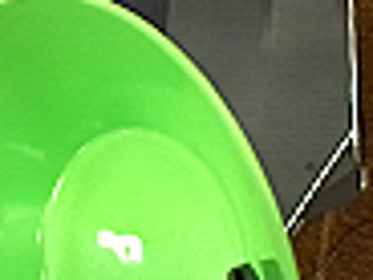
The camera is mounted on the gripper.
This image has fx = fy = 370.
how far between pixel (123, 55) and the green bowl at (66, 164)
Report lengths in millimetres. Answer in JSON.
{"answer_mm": 76}
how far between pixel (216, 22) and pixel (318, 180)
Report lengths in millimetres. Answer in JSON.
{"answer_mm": 225}
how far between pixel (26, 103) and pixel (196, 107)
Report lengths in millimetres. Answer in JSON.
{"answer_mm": 92}
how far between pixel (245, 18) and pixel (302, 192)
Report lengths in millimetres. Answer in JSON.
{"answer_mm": 217}
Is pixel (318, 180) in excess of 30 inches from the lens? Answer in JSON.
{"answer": false}
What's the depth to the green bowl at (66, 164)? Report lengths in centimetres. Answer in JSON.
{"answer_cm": 19.1}
